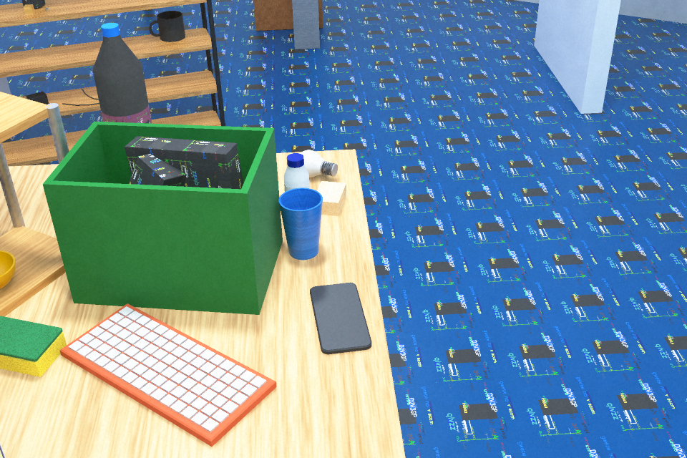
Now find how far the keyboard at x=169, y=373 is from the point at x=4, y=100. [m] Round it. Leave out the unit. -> 0.5
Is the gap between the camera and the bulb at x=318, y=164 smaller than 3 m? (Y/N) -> Y
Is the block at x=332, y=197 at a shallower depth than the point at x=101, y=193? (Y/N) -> N
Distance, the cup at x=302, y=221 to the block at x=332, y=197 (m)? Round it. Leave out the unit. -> 0.2
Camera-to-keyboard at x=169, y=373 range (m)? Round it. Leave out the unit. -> 1.1
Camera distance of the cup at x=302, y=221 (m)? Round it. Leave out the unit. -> 1.3
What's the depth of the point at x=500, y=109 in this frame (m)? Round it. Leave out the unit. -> 3.2
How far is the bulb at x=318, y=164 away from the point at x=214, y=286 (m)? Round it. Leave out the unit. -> 0.4
